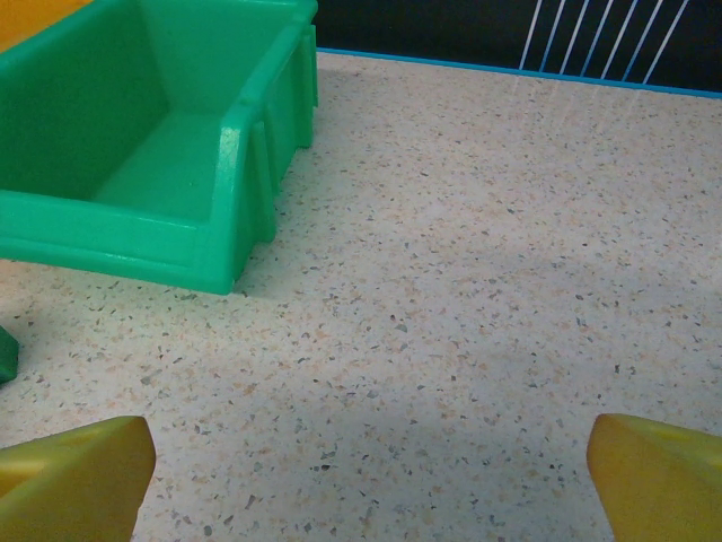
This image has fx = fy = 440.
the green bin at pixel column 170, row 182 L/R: Left.
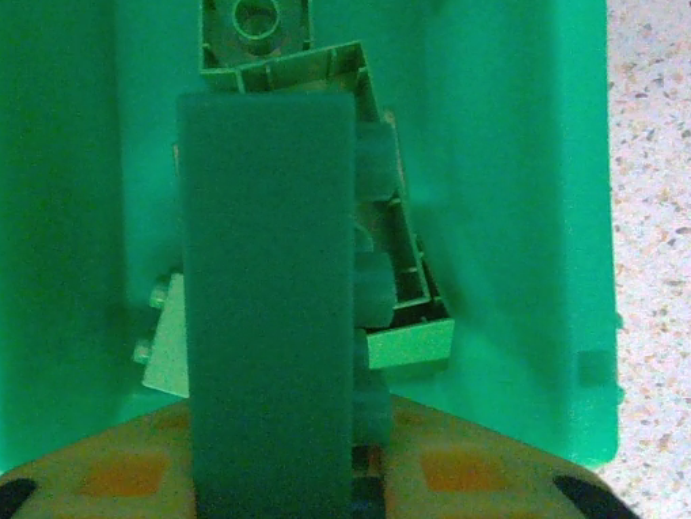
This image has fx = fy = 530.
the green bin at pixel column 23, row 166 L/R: Left.
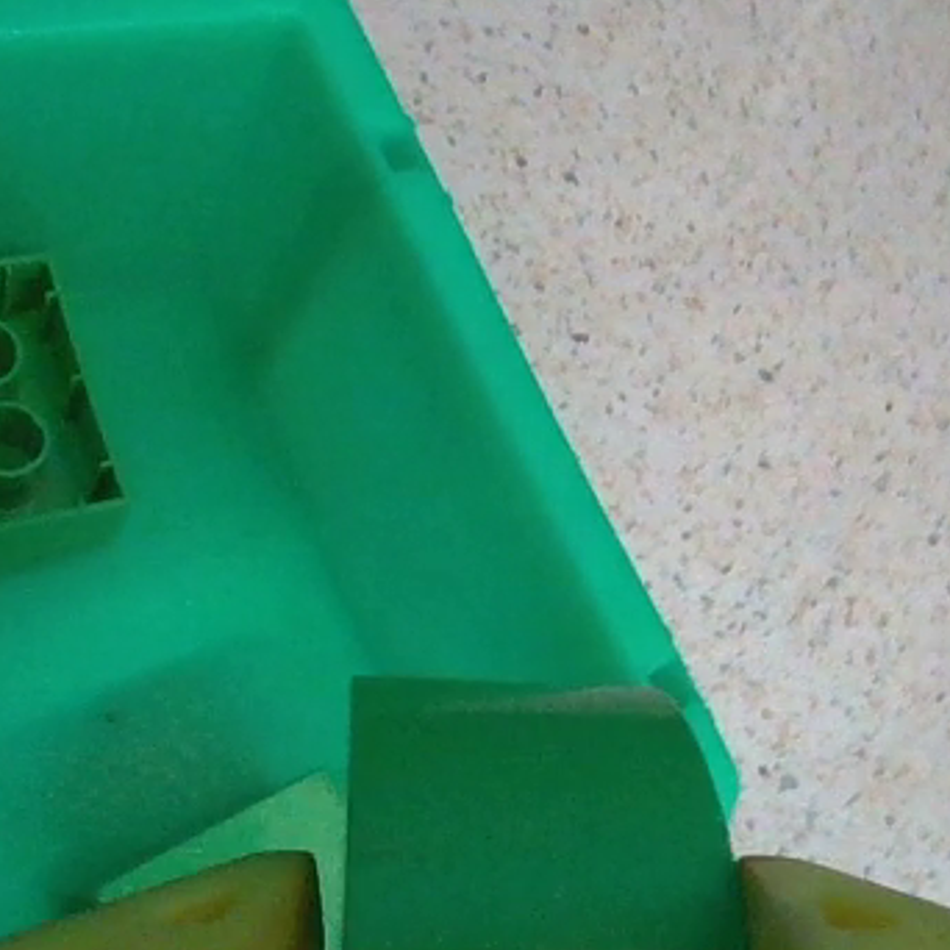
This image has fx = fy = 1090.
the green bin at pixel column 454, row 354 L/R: Left.
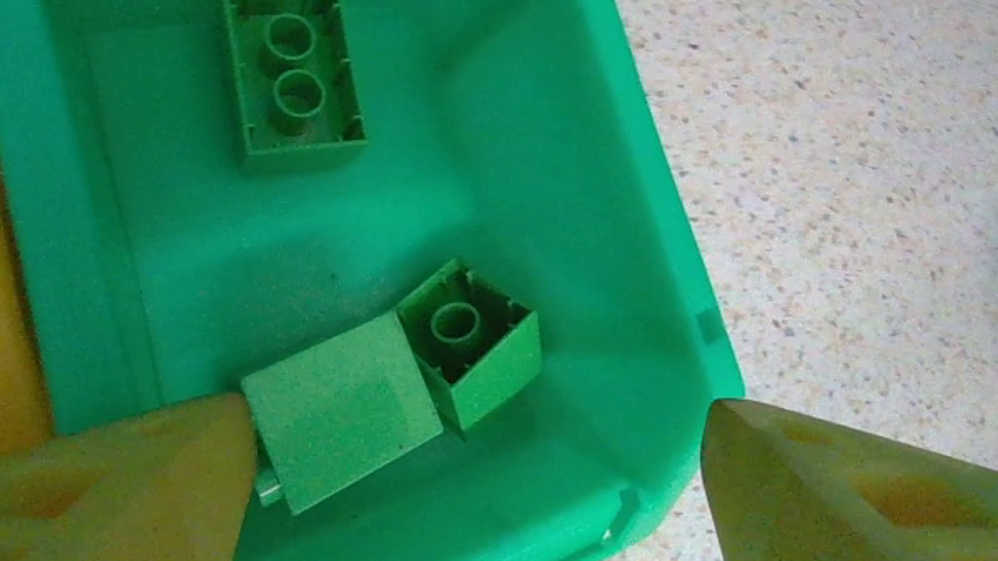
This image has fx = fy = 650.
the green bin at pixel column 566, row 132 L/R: Right.
